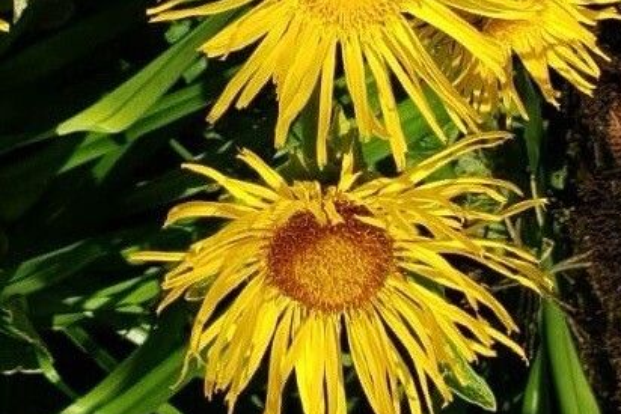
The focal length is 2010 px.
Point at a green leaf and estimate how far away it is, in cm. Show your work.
Position in the image: (143, 85)
Opposite edges: (61, 134), (231, 14)
Span in the image = sqrt((231 - 61)**2 + (134 - 14)**2) = 208 px
Real span ~ 5.6 cm
Distance from the camera = focal length * real span / span in the image = 2010 * 5.6 / 208 = 54.1 cm
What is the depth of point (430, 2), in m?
0.500
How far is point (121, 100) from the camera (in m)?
0.540
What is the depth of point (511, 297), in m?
0.677
